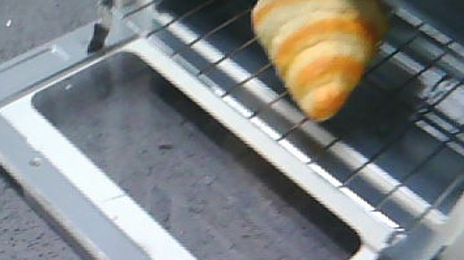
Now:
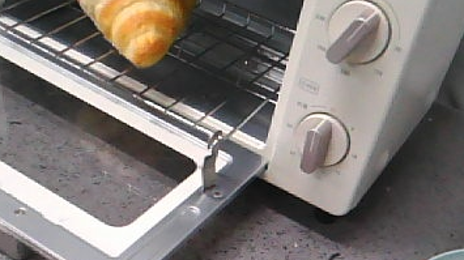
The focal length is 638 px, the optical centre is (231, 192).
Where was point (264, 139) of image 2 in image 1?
[443, 212]
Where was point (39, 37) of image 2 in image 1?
[196, 48]
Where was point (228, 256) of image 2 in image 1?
out of view
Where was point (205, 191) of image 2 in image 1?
out of view
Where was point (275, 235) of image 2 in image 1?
out of view
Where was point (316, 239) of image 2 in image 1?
out of view
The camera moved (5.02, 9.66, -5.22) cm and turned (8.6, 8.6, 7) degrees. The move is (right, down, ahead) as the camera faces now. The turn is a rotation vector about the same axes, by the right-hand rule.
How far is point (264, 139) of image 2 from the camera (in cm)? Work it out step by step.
Match in image 1: (443, 212)
Lens distortion: small
With the camera's turn undone = (443, 212) rotated by (-8.6, -8.6, -7) degrees = (350, 287)
Parallax in y = 287 − 139 = 148 px
Pixels from centre = 287 − 192 = 95 px
Depth = (focal length × move down − pixels from centre × move ahead) ÷ parallax = (638 × 9.66 − 95 × (-5.22)) ÷ 148 = (6163.08 − (-495.9)) ÷ 148 = 6658.98 ÷ 148 = 45.0 cm
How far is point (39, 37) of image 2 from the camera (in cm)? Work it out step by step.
Match in image 1: (196, 48)
Lens distortion: small
With the camera's turn undone = (196, 48) rotated by (-8.6, -8.6, -7) degrees = (89, 155)
Parallax in y = 155 − 37 = 118 px
Pixels from centre = 155 − 192 = -37 px
Depth = (focal length × move down − pixels from centre × move ahead) ÷ parallax = (638 × 9.66 − (-37) × (-5.22)) ÷ 118 = (6163.08 − 193.14) ÷ 118 = 5969.94 ÷ 118 = 50.6 cm
